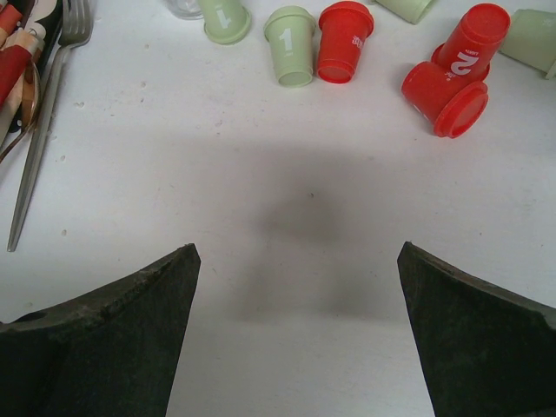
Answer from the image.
The point at column 208, row 228 lies at roughly 21.9 centimetres from the camera.
Of the point at column 60, row 175 and the point at column 290, row 400, the more distant from the viewpoint is the point at column 60, row 175.
The z-distance from the camera to the point at column 296, row 291 is 20.1 centimetres.
